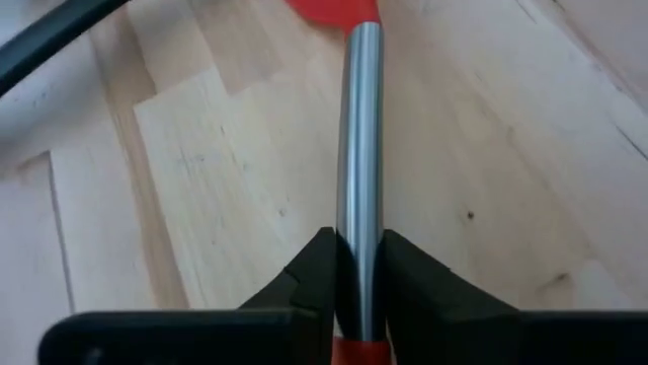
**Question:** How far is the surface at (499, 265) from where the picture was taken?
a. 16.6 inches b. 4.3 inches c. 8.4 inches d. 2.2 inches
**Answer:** b. 4.3 inches

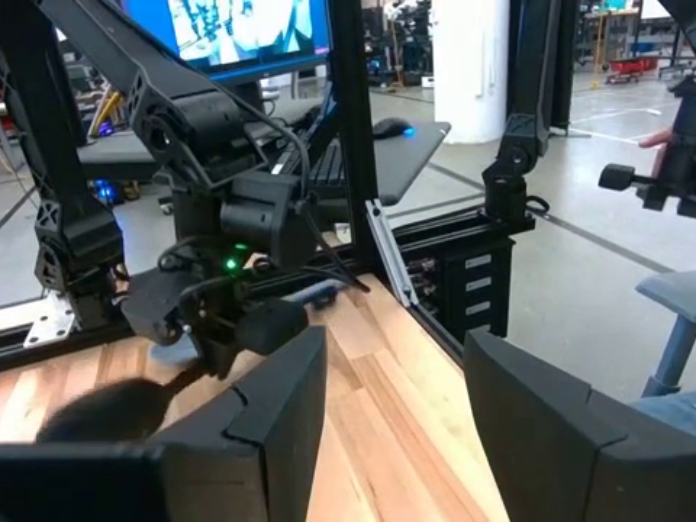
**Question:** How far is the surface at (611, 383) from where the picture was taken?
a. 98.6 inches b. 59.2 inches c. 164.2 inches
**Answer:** b. 59.2 inches

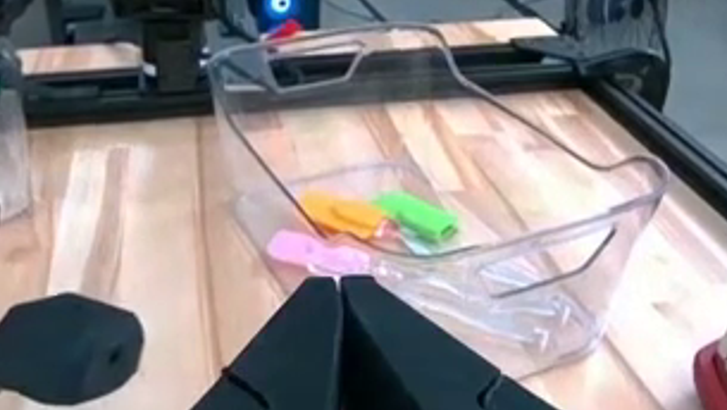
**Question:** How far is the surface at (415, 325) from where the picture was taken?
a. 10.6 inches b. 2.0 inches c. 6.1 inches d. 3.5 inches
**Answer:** d. 3.5 inches

